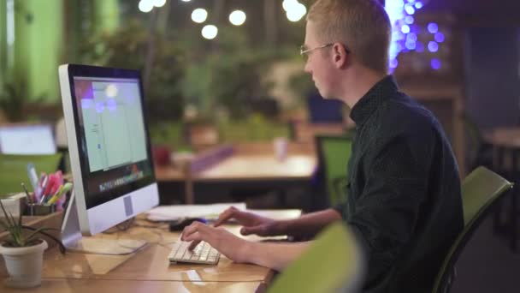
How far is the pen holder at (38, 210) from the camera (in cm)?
196.1
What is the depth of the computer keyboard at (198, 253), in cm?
182.3
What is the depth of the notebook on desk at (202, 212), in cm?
255.4
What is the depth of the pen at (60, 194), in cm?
202.1
